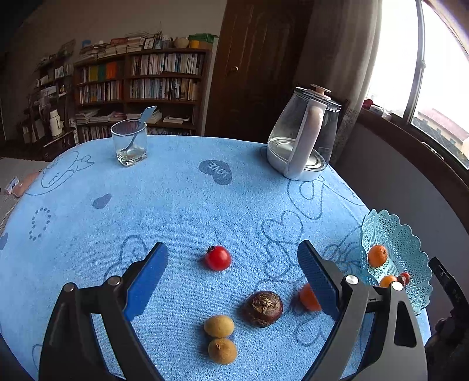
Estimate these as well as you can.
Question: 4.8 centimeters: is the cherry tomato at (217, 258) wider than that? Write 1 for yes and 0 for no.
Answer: 0

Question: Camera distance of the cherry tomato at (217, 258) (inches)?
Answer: Around 7.4 inches.

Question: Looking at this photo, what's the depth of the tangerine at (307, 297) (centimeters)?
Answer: 16.2 centimeters.

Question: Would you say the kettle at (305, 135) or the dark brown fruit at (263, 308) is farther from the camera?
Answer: The kettle is the farther one.

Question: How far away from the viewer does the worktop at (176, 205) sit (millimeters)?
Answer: 256 millimeters or so.

